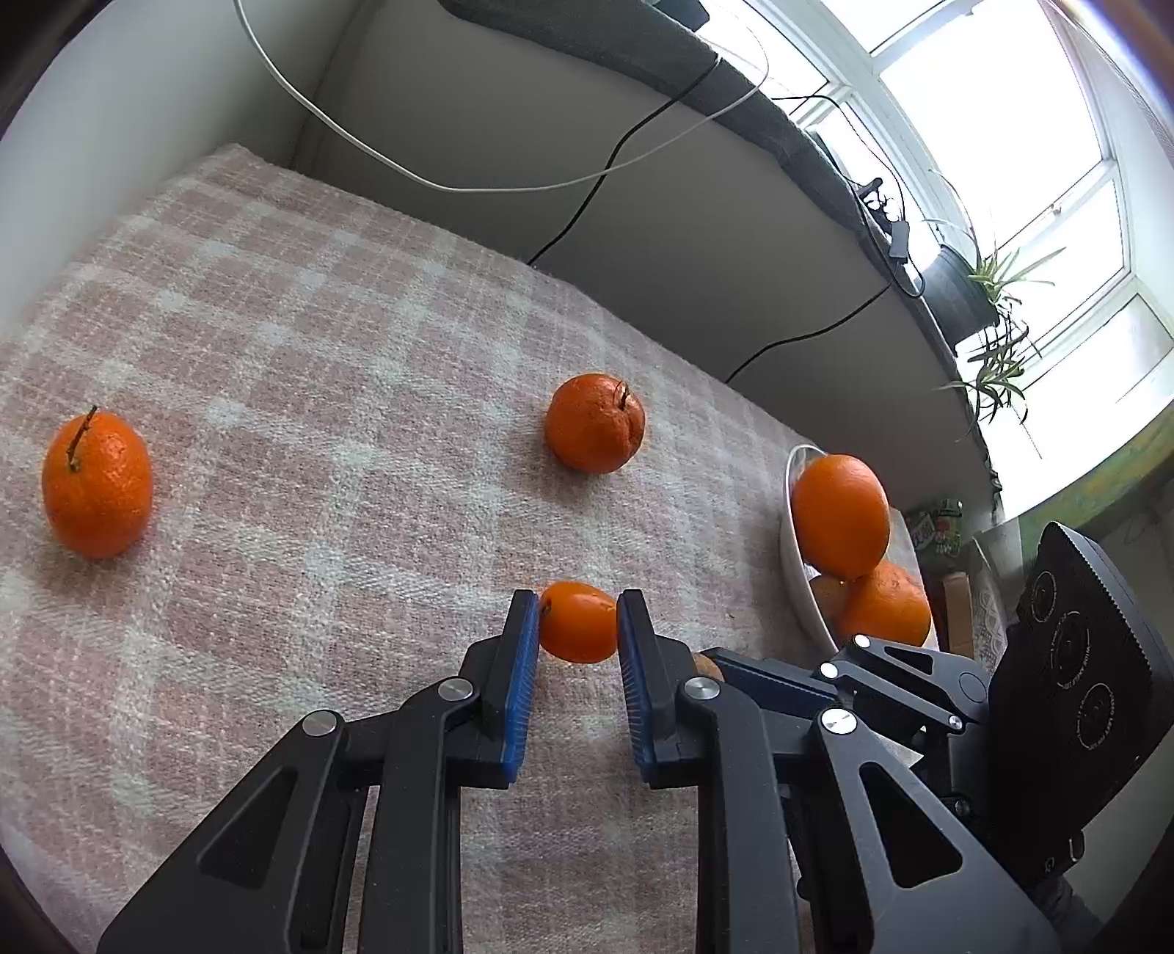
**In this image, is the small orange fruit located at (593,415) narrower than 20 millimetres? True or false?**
false

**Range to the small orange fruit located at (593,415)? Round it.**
approx. 17 centimetres

